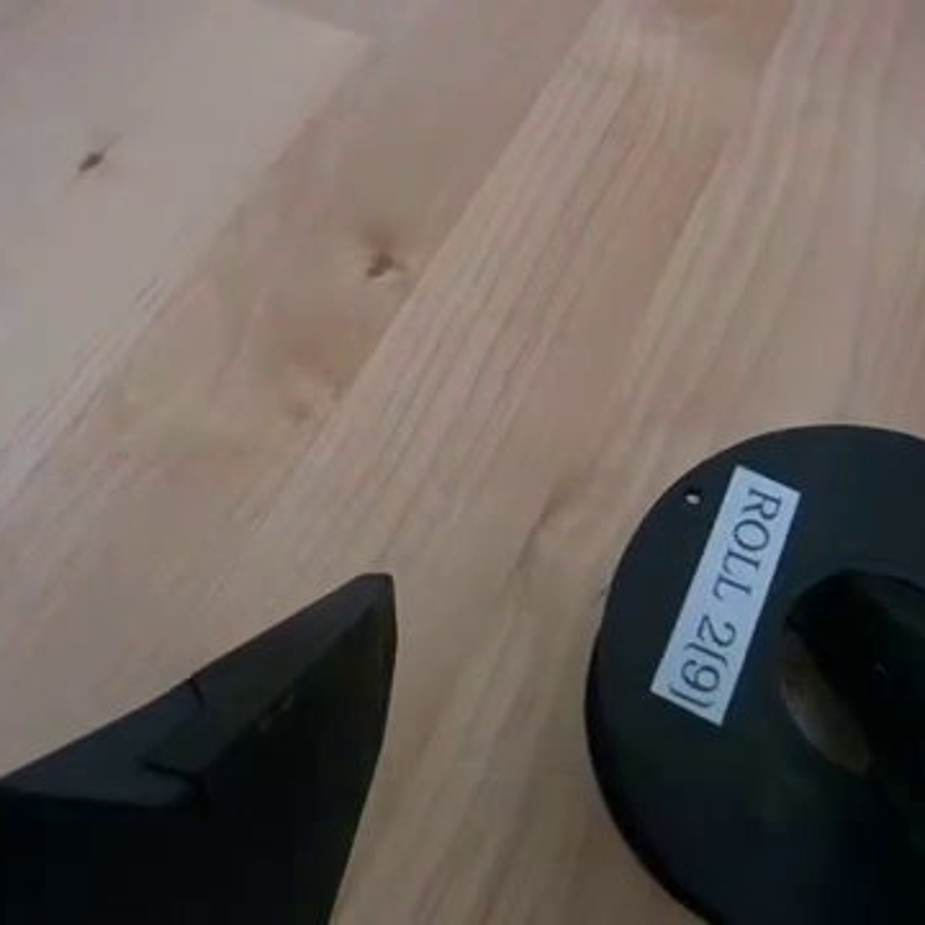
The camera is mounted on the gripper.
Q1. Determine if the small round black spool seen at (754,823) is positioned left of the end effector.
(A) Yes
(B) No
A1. (B) No

